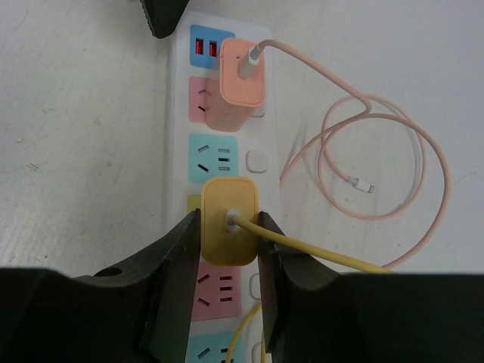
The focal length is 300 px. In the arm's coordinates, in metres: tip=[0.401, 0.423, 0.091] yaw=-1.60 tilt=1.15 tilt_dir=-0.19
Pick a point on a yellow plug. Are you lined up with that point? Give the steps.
Yellow plug: at (221, 203)
Where the gripper would land if lowered straight down: (229, 218)
Error right in the image ≈ -0.006 m
Error up in the image ≈ 0.006 m
Image right, in the arm's axes = (cos(yaw), sin(yaw)) = (cos(-1.60), sin(-1.60)) = (-0.029, -1.000)
Image up, in the arm's axes = (-sin(yaw), cos(yaw)) = (1.000, -0.029)
Move = error right · image right + error up · image up = -0.006 · (-0.029, -1.000) + 0.006 · (1.000, -0.029) = (0.006, 0.006) m
New position = tip + move = (0.401, 0.423) + (0.006, 0.006) = (0.407, 0.429) m
Distance to move = √(0.006² + 0.006²) = 0.008 m
Lined up (within 0.02 m)? 0.008 < 0.02, so yes
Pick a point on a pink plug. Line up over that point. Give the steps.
Pink plug: at (240, 86)
Where the gripper would land if lowered straight down: (229, 218)
Error right in the image ≈ 0.005 m
Error up in the image ≈ 0.074 m
Image right, in the arm's axes = (cos(yaw), sin(yaw)) = (cos(-1.60), sin(-1.60)) = (-0.029, -1.000)
Image up, in the arm's axes = (-sin(yaw), cos(yaw)) = (1.000, -0.029)
Move = error right · image right + error up · image up = 0.005 · (-0.029, -1.000) + 0.074 · (1.000, -0.029) = (0.074, -0.007) m
New position = tip + move = (0.401, 0.423) + (0.074, -0.007) = (0.475, 0.416) m
Distance to move = √(0.074² + (-0.007)²) = 0.074 m
Already lined up (within 0.02 m)? 0.074 ≥ 0.02, so no
